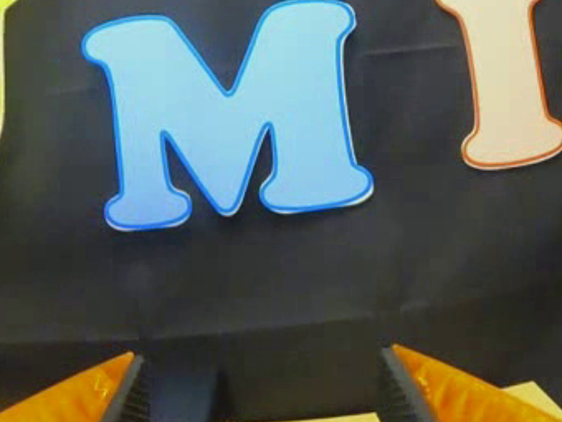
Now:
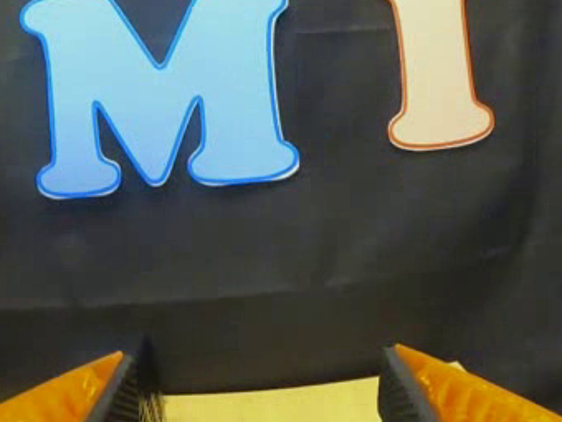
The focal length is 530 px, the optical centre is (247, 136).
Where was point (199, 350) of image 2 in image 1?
[272, 378]
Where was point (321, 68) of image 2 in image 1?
[392, 89]
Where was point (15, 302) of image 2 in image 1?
[84, 333]
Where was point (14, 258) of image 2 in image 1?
[83, 290]
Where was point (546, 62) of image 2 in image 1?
out of view
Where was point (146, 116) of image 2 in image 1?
[215, 144]
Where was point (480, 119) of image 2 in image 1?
[553, 135]
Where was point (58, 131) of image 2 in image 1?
[126, 161]
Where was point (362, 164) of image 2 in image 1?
[437, 186]
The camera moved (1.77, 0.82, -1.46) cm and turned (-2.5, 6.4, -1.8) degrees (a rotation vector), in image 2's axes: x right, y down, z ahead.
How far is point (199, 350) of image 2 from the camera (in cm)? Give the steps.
Match in image 1: (272, 378)
Lens distortion: too large to triangulate
Depth ≈ 68.6 cm
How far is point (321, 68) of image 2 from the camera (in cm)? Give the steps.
Match in image 1: (392, 89)
Lens distortion: too large to triangulate
Depth ≈ 68.8 cm
